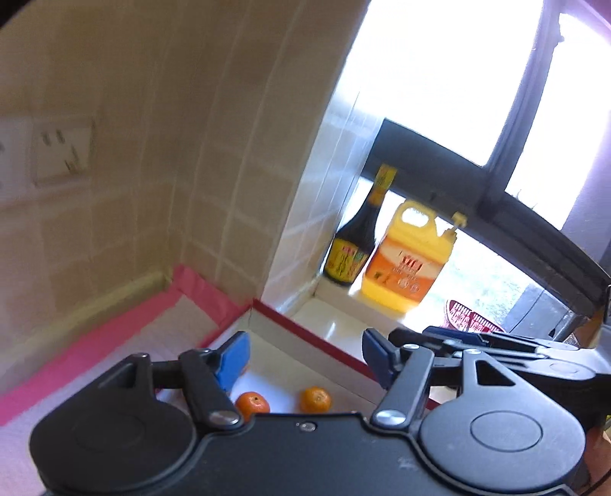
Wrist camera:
which one closer to camera, the surface at x=373, y=208 or the surface at x=171, y=214?
A) the surface at x=171, y=214
B) the surface at x=373, y=208
A) the surface at x=171, y=214
In the actual world, the surface at x=105, y=248 is how far from the surface at x=373, y=208?
A) 0.474 metres
B) 1.083 metres
C) 0.716 metres
D) 0.314 metres
A) 0.474 metres
Can you tell how far the surface at x=105, y=248 is from the camera?
A) 0.308 metres
B) 0.157 metres
C) 0.080 metres
A) 0.308 metres
